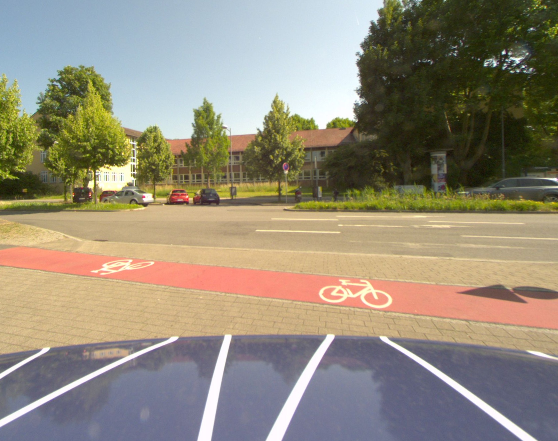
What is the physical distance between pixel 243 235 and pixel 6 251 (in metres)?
7.27

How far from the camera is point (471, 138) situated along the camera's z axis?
36763 millimetres

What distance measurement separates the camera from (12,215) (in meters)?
17.1

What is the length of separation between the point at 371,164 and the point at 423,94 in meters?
10.4

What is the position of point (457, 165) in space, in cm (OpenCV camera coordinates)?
(1689, -558, 3257)

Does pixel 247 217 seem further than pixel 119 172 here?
No

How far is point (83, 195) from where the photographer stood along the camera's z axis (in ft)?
87.6

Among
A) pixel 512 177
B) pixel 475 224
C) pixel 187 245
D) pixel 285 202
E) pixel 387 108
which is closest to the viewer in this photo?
pixel 187 245

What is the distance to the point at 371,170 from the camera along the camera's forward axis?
117ft

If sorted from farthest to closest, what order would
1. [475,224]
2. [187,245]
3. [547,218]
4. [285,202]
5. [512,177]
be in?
[512,177] > [285,202] > [547,218] > [475,224] > [187,245]

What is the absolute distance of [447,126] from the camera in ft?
113

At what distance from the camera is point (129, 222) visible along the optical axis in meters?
14.3

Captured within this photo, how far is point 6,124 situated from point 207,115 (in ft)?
112

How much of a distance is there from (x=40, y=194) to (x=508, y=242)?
52.4 metres

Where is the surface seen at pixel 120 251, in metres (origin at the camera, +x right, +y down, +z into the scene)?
(-4.66, 0.93, 8.36)

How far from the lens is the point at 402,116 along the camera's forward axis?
28.2 meters

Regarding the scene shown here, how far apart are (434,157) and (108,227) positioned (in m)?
29.3

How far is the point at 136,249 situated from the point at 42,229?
703 cm

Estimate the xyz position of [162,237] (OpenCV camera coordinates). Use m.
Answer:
(-4.38, 0.63, 10.81)

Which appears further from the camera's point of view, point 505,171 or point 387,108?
point 505,171

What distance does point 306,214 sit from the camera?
51.9 feet

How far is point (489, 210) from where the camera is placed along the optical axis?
52.2 feet

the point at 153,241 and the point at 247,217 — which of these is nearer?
the point at 153,241
